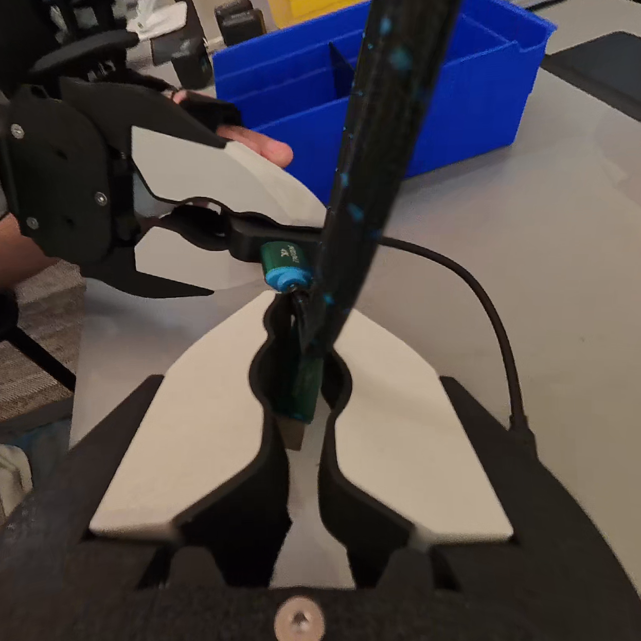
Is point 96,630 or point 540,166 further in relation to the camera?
point 540,166

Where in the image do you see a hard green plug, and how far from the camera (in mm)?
(302, 384), 123 mm

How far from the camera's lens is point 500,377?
0.28m

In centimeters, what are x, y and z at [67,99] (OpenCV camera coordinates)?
(-10.6, -9.1, 17.3)

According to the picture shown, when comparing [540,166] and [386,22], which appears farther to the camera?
[540,166]

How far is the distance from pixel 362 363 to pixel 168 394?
4.4cm

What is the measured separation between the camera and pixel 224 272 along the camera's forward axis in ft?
0.64

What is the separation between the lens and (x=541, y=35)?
37.2cm

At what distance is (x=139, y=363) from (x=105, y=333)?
6.0 cm

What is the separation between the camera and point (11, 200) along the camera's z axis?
0.632ft

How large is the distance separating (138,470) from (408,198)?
1.302 feet

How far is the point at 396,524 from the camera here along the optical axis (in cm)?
6.3

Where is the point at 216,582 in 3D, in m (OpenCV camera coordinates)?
(-0.014, 0.036, 0.054)

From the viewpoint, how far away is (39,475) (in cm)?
39.5

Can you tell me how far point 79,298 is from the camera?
60.05 inches

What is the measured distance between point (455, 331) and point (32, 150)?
0.28 metres

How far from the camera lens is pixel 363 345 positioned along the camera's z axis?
0.342 feet
